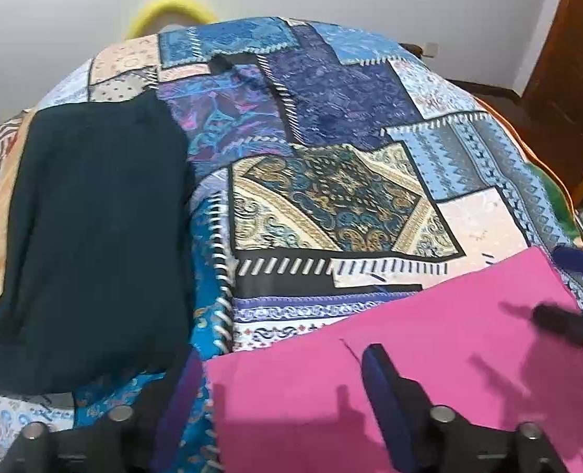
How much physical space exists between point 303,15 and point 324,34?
84.6cm

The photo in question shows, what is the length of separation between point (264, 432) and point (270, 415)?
1.1cm

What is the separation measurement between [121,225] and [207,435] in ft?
0.557

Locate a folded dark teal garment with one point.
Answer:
(92,236)

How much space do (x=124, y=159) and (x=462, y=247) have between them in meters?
0.359

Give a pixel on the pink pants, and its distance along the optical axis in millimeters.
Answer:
(471, 351), 200 millimeters

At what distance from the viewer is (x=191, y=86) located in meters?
0.465

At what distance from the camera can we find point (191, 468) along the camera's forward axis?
140mm

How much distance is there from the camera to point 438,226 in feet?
1.111

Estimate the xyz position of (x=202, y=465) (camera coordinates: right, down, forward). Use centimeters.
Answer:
(-5.0, 13.0, 14.4)

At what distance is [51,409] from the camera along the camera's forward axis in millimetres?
220

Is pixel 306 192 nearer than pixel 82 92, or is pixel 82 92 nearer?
pixel 306 192

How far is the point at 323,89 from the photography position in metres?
0.474

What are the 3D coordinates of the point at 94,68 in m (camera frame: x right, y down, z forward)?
(-0.356, -0.322, 0.452)

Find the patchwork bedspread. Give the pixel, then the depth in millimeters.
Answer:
(333, 153), 363 millimeters

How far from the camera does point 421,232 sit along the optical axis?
1.089 feet

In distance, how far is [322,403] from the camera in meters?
0.173

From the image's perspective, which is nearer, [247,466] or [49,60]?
[247,466]

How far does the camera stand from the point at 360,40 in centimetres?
52.1
